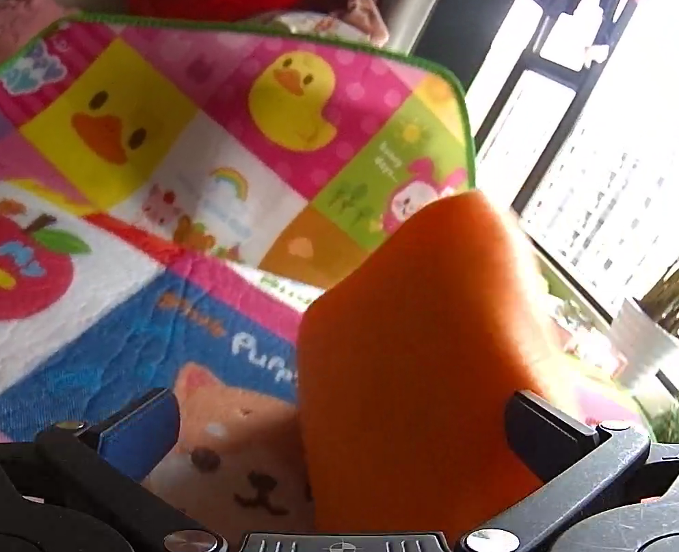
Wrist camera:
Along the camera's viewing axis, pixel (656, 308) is 1.677 metres out.
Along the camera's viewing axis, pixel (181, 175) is 0.627 metres out.
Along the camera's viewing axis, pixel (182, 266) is 0.396 metres out.
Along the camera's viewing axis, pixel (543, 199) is 2.907 metres out.
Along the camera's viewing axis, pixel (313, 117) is 0.617 metres out.
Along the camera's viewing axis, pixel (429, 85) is 0.632 metres out.
